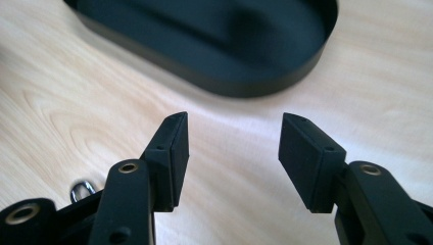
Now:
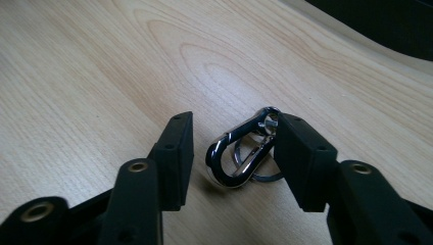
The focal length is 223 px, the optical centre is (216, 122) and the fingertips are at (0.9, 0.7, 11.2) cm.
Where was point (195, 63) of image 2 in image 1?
[80, 141]
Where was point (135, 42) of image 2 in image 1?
[42, 132]
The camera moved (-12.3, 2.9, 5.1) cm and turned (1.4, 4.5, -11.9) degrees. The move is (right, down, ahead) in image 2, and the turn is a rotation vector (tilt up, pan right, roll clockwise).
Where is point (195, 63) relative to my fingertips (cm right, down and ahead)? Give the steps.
Match in image 1: (80, 141)
Lens distortion: small
Without the rotation = (80, 141) rotated by (-1.4, -4.5, 11.9) degrees = (53, 116)
Parallax in x = 53 - 195 = -142 px
Pixels from centre = 53 - 216 = -163 px
Depth = (focal length * move right - pixels from centre * move ahead) / parallax = (223 * (-12.3) - (-163) * 5.1) / (-142) = (-2742.9 - (-831.3)) / (-142) = -1911.6 / (-142) = 13.5 cm
Right of the camera = (x - centre x) * depth / focal length = (195 - 216) * 13.5 / 223 = -1.3 cm
Down from the camera = (y - centre y) * depth / focal length = (63 - 122) * 13.5 / 223 = -3.6 cm
Offset = (right, down, depth) - fingertips = (-1.3, -3.6, 13.5) - (0.9, 0.7, 11.2) = (-2.2, -4.3, 2.3) cm
Is that point where the fingertips would close? no
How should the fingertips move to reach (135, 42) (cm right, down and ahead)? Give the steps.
Match in image 1: (42, 132)
Lens distortion: small
Without the rotation = (42, 132) rotated by (-1.4, -4.5, 11.9) degrees = (13, 98)
Parallax in x = 13 - 135 = -122 px
Pixels from centre = 13 - 216 = -203 px
Depth = (focal length * move right - pixels from centre * move ahead) / parallax = (223 * (-12.3) - (-203) * 5.1) / (-122) = (-2742.9 - (-1035.3)) / (-122) = -1707.6 / (-122) = 14.0 cm
Right of the camera = (x - centre x) * depth / focal length = (135 - 216) * 14.0 / 223 = -5.1 cm
Down from the camera = (y - centre y) * depth / focal length = (42 - 122) * 14.0 / 223 = -5.0 cm
Offset = (right, down, depth) - fingertips = (-5.1, -5.0, 14.0) - (0.9, 0.7, 11.2) = (-6.0, -5.7, 2.8) cm
Is that point where the fingertips would close? no
